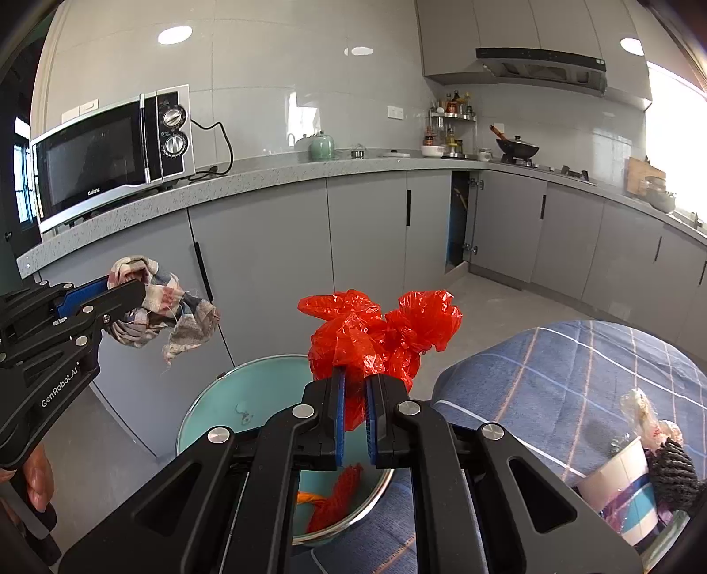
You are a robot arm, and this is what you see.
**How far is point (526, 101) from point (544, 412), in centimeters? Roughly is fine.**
about 229 centimeters

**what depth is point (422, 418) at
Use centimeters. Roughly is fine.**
about 7 centimeters

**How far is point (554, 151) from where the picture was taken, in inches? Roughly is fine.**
about 56 inches

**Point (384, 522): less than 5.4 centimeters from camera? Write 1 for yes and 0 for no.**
0

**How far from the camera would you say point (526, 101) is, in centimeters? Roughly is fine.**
about 138 centimeters

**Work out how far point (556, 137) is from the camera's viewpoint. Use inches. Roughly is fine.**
about 53 inches

